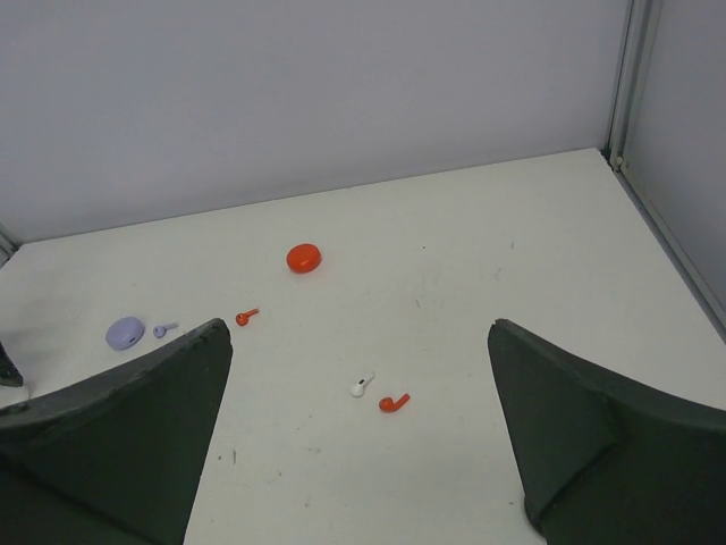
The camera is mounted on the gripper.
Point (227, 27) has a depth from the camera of 61.0 cm.
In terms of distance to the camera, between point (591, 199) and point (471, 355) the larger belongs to point (591, 199).
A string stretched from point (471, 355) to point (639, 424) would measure 41.2 cm.
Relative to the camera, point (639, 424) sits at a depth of 7.0 cm.
